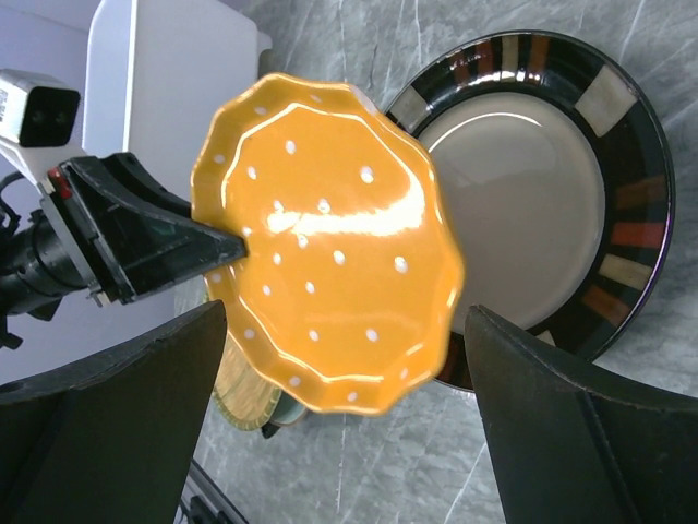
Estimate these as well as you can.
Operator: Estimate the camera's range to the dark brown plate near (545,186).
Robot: 25.2 cm
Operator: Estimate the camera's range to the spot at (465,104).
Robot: 29.2 cm
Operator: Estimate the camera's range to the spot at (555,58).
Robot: 23.6 cm
